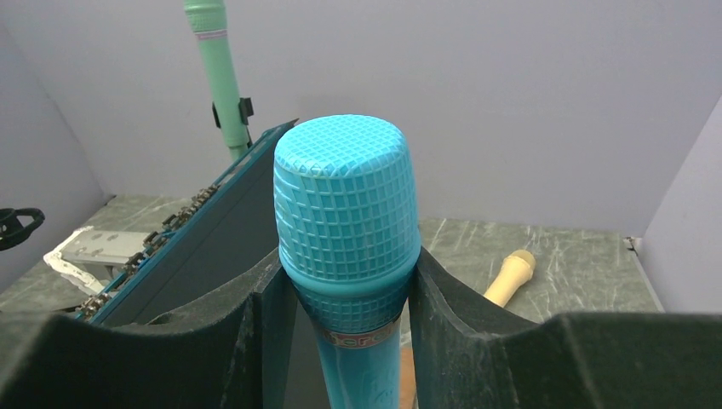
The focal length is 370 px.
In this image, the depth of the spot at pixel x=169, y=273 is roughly 296 mm.
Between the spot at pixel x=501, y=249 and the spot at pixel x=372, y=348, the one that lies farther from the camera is the spot at pixel x=501, y=249.
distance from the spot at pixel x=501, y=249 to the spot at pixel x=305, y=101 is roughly 446 mm
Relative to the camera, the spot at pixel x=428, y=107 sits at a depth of 623 mm.
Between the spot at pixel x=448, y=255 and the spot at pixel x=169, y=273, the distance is 488 mm.
